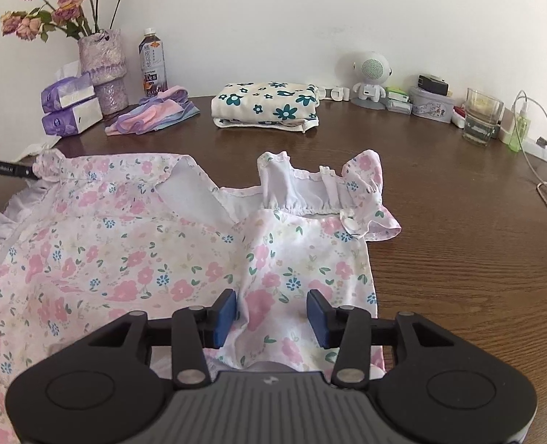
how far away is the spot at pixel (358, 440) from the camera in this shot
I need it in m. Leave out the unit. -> 0.036
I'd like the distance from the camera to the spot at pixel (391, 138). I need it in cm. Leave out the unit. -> 39.3
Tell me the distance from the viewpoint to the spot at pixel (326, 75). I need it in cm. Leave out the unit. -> 57.9
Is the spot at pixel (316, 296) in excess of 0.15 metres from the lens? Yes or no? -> No
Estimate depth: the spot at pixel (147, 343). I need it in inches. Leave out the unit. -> 2.9
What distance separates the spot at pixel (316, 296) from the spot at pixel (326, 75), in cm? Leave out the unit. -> 61.2
